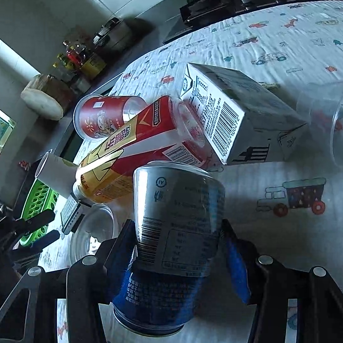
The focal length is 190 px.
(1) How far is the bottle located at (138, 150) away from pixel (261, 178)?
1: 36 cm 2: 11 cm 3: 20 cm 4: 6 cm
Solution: 2: 11 cm
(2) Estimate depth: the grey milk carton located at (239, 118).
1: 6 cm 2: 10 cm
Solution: 2: 10 cm
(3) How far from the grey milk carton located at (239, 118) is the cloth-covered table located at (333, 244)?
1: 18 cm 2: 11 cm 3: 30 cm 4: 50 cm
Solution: 2: 11 cm
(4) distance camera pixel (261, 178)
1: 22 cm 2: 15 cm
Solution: 2: 15 cm
